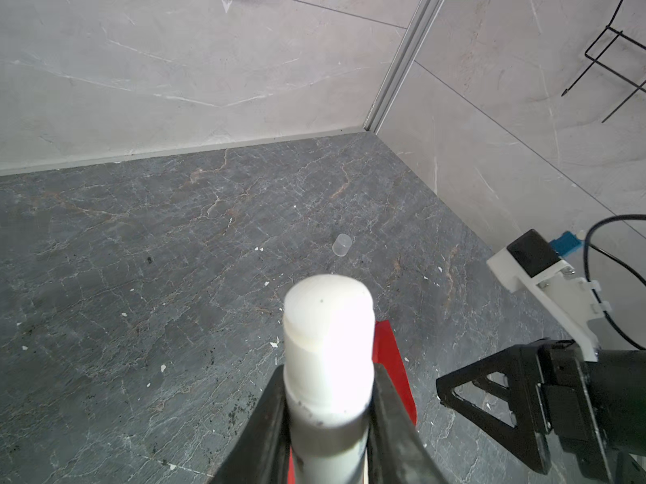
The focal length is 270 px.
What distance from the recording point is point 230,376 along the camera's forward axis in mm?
294

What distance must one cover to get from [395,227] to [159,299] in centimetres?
40.2

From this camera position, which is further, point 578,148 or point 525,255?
point 578,148

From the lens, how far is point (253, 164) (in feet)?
1.631

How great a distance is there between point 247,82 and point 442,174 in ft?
1.649

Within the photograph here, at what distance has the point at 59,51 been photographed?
30.8cm

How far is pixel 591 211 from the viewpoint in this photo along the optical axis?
49.5 cm

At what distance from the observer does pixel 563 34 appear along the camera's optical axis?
1.464 ft

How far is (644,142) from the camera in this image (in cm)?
41.7

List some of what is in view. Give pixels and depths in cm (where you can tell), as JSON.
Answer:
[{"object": "small clear cap", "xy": [342, 245]}, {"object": "white glue stick", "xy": [327, 327], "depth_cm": 6.5}]

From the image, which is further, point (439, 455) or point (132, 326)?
point (439, 455)

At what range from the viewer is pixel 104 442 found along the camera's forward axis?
0.783 ft

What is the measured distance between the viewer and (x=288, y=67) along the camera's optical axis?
494 millimetres

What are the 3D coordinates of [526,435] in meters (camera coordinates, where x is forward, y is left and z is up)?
(0.174, -0.130, -0.115)

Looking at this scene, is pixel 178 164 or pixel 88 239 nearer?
pixel 88 239

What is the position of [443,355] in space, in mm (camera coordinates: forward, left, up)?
(394, -175, -153)

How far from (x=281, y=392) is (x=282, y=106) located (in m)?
0.562

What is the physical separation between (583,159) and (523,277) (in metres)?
0.449
